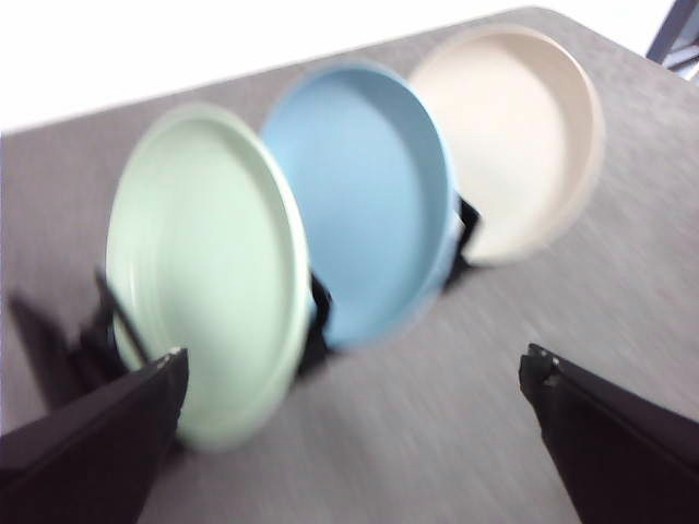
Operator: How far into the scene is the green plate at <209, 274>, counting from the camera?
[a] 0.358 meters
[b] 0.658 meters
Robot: a
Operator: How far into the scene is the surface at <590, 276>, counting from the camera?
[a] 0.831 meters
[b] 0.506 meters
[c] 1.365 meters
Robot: b
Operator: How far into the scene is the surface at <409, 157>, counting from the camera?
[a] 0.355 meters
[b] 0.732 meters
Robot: a
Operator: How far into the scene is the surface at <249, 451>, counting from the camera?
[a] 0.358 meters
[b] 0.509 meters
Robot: a
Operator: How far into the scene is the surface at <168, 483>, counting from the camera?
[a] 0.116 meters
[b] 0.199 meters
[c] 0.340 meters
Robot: c
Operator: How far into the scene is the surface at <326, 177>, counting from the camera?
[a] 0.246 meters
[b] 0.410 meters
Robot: b
